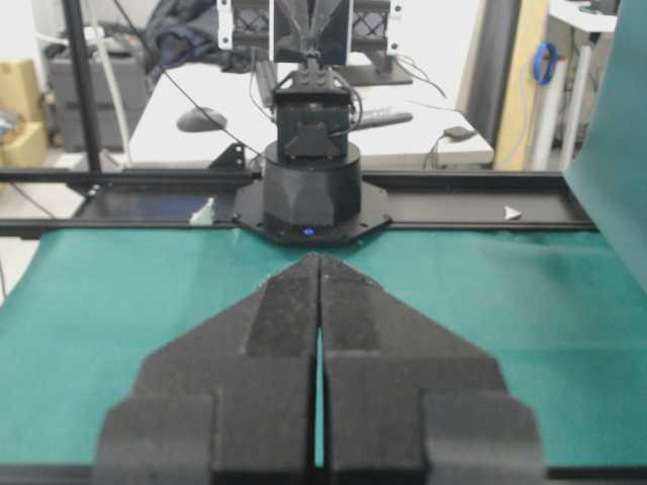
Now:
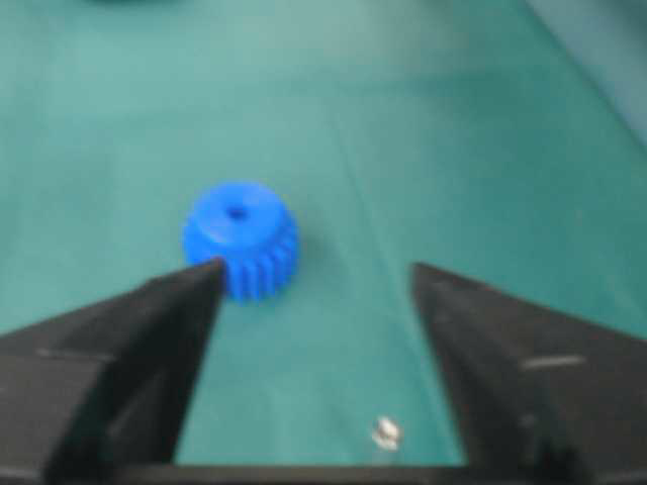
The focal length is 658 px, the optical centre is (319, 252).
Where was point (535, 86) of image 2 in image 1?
out of view
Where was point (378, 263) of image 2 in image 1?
out of view
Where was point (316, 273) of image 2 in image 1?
out of view
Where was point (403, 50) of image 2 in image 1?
[531, 328]
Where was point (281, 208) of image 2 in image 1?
hidden
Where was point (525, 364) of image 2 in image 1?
on the gripper
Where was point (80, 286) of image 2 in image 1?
out of view
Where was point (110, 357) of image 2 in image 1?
on the gripper
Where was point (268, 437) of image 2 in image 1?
out of view
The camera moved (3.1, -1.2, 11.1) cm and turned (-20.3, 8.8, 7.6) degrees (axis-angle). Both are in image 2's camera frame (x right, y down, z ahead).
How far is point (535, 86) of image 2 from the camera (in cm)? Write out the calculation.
Match in image 1: out of view, so can't triangulate
Depth by eye ~ 51.9 cm
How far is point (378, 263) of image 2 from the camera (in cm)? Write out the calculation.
Match in image 1: out of view, so can't triangulate
Depth by eye ~ 39.6 cm
